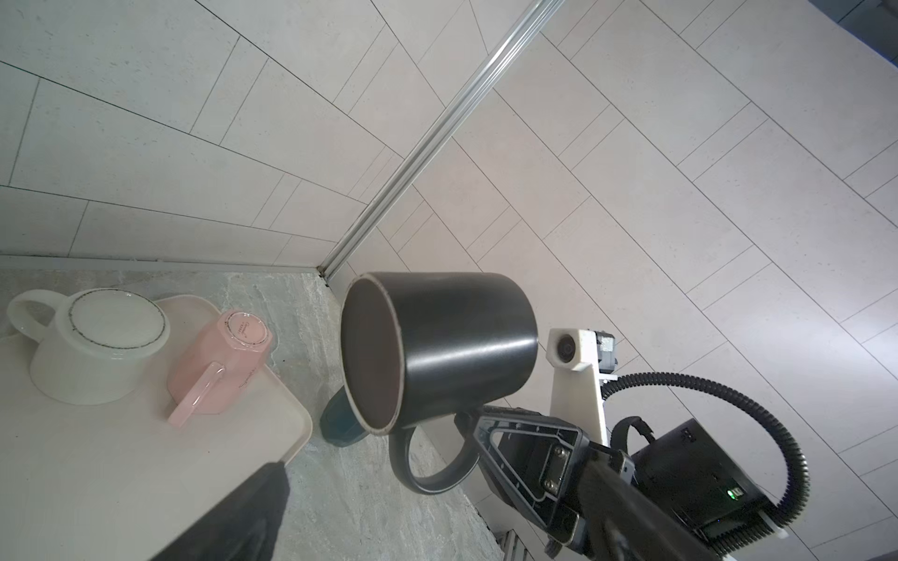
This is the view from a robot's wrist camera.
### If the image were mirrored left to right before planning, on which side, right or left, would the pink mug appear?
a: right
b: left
a

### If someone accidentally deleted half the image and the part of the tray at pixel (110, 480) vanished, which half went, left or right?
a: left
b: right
a

